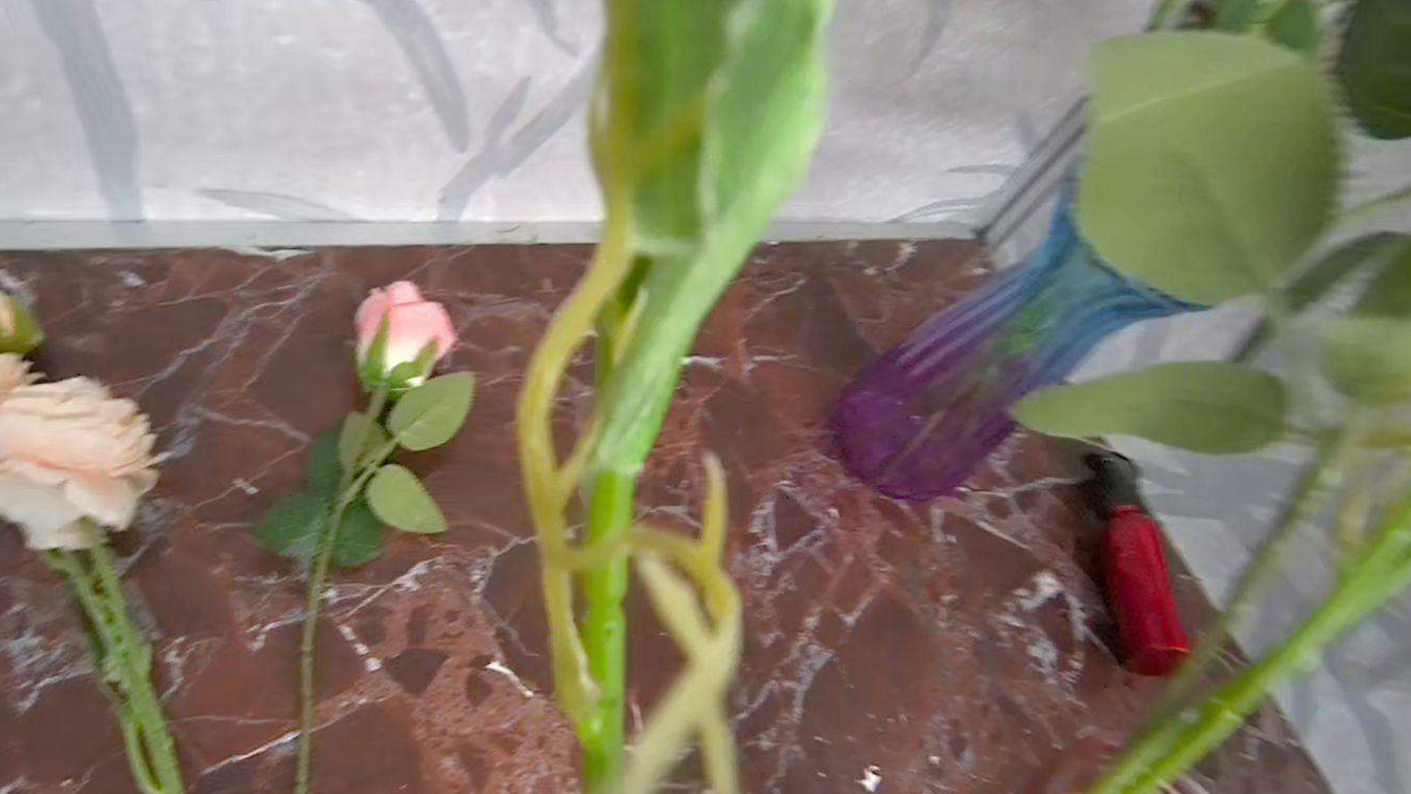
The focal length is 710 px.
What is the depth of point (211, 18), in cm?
37.3
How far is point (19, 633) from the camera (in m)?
0.314
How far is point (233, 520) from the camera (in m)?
0.367
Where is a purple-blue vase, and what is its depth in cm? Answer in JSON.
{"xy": [922, 416], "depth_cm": 47.7}
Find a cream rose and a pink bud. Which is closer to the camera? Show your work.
Cream rose: at (60, 473), depth ≈ 30.7 cm
Pink bud: at (417, 320), depth ≈ 40.5 cm
Comparison: 30.7 < 40.5
Closer: cream rose
